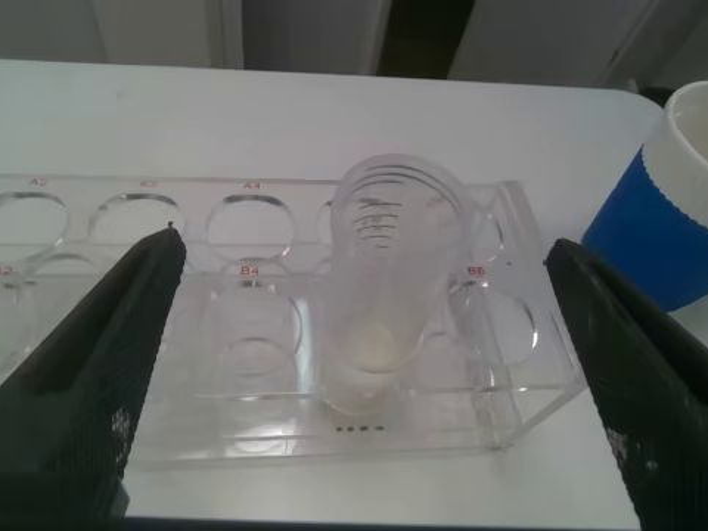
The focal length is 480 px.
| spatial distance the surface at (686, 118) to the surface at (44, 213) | 0.287 m |
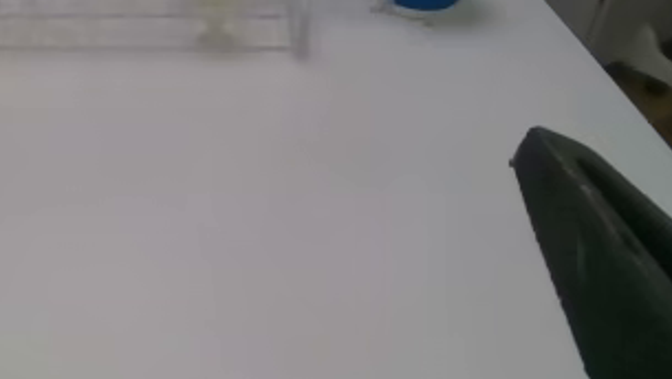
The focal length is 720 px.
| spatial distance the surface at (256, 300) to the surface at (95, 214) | 0.097 m |
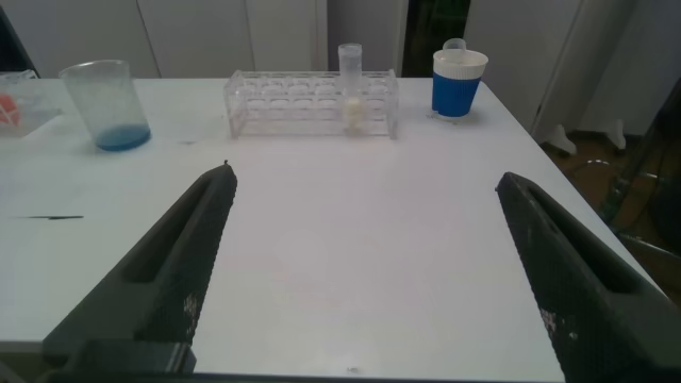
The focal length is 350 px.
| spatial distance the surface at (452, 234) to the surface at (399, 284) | 0.086 m |
